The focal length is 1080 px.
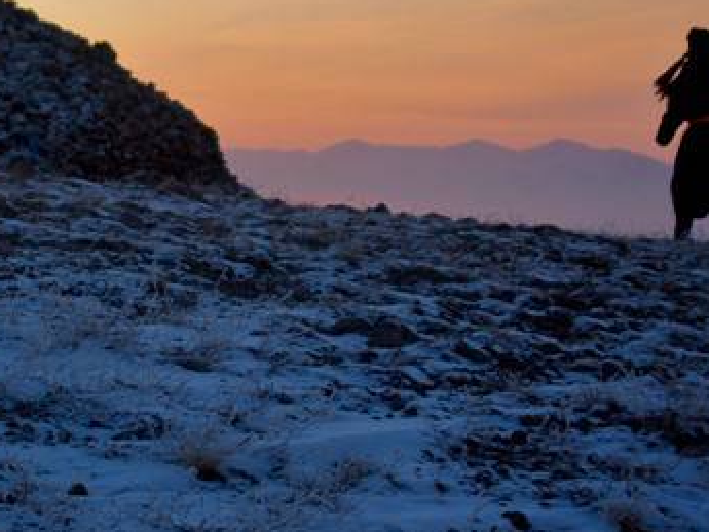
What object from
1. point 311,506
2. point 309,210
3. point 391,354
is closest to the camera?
point 311,506

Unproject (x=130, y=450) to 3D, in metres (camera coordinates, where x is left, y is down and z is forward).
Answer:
(0.95, 0.79, 4.53)

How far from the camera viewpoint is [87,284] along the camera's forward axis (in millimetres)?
6899

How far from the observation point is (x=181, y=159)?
17.1 meters

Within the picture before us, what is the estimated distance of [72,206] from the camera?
9685mm

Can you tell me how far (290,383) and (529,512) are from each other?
154 centimetres

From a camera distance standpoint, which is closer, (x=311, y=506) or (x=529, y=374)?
(x=311, y=506)

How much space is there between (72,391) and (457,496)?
5.93 ft

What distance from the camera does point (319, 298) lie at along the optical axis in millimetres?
7723

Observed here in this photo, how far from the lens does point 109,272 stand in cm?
735

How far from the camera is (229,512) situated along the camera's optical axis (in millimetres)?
4096

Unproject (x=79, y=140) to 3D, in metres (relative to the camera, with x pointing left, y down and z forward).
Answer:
(4.10, -1.87, 15.73)

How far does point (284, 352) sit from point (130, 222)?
3.73 m

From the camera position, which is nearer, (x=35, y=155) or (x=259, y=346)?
(x=259, y=346)

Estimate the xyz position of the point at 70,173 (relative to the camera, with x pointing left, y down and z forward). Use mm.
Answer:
(4007, -1309, 14905)

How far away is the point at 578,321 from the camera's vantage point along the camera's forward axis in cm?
828

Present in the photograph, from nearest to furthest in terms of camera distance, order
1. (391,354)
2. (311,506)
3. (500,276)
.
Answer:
(311,506) < (391,354) < (500,276)

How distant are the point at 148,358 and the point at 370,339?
1.69 meters

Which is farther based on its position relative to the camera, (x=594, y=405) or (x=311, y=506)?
(x=594, y=405)

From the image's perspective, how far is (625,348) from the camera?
7.67 meters

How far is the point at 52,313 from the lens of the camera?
19.3 feet

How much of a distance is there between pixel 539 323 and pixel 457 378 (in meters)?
1.86

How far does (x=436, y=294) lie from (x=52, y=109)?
31.5 feet
